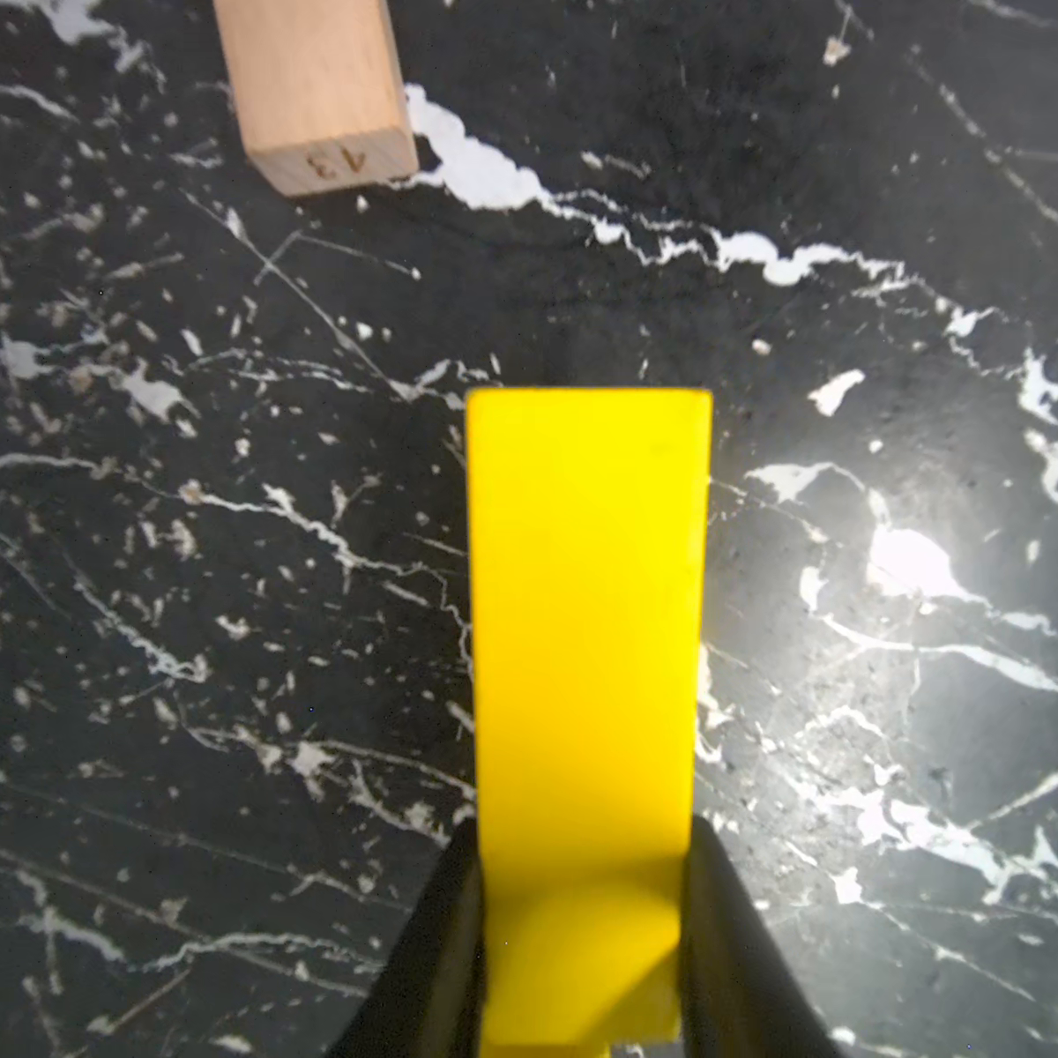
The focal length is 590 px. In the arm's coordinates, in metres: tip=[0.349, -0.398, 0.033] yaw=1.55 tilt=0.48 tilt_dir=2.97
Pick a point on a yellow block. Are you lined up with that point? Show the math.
Yellow block: pixel (585, 465)
Spot straight below the gripper: (589, 850)
Gap right in the picture ≈ -0.003 m
Gap up in the picture ≈ 0.055 m
Picture right, in the arm's axes = (cos(yaw), sin(yaw)) = (cos(1.55), sin(1.55)) = (0.021, 1.000)
Picture up, in the arm's axes = (-sin(yaw), cos(yaw)) = (-1.000, 0.021)
Move = gap right × picture right + gap up × picture up = -0.003 × (0.021, 1.000) + 0.055 × (-1.000, 0.021) = (-0.055, -0.002) m
Target = tip + move = (0.349, -0.398) + (-0.055, -0.002) = (0.294, -0.400) m
Length of the move = √((-0.055)² + (-0.002)²) = 0.055 m
Lined up (within 0.02 m)? 0.055 ≥ 0.02, so no
